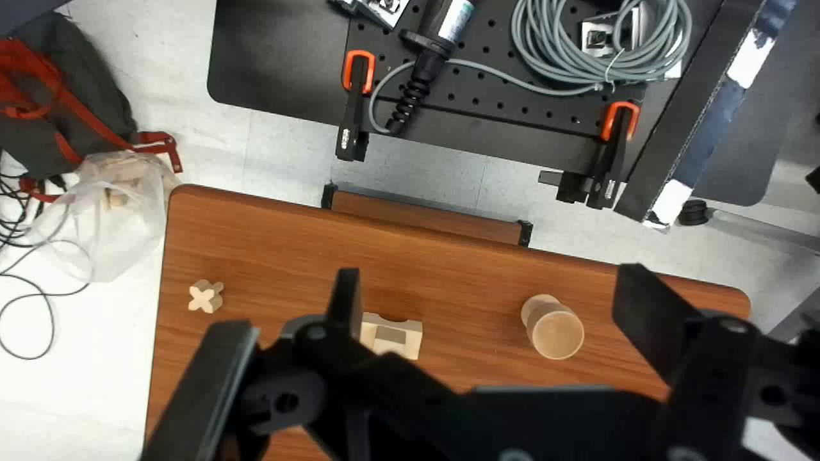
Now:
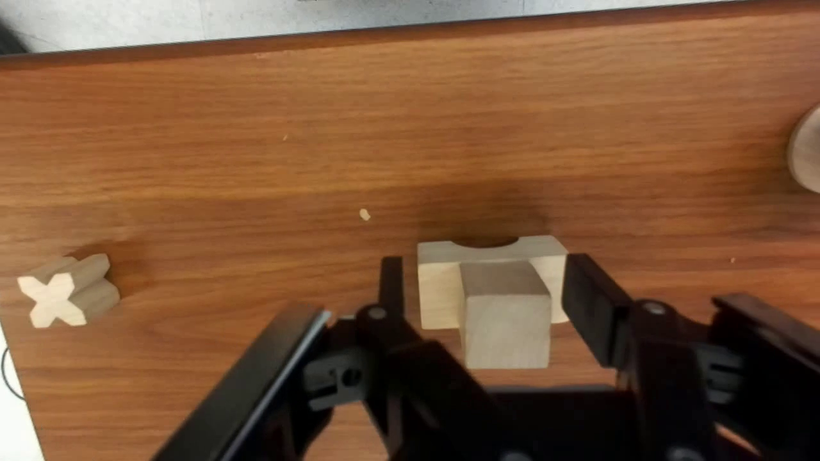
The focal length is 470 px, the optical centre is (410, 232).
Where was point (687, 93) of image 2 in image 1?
[485, 278]
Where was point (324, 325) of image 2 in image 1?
on the gripper
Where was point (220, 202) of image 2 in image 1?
[282, 273]
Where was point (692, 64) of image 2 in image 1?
[488, 268]
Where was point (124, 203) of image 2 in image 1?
[240, 263]
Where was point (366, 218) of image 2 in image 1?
hidden
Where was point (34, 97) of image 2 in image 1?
[217, 211]
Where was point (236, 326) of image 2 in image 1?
[271, 329]
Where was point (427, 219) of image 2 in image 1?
[370, 302]
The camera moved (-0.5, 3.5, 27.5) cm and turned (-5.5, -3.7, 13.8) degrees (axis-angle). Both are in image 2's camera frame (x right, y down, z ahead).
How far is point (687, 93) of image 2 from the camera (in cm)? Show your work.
Match in image 1: (485, 278)
Lens distortion: small
With the camera's turn undone = (485, 278) rotated by (5.5, 3.7, -13.8) degrees = (519, 210)
Parallax in x = 519 - 687 = -168 px
Pixels from centre = 519 - 410 = 109 px
Depth = (focal length * move right - pixels from centre * move ahead) / parallax = (470 * (-0.5) - 109 * 27.5) / (-168) = (-235 - 2997.5) / (-168) = -3232.5 / (-168) = 19.2 cm
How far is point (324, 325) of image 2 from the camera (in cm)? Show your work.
Match in image 1: it moves with the camera, so can't triangulate
Depth ~ 11.9 cm
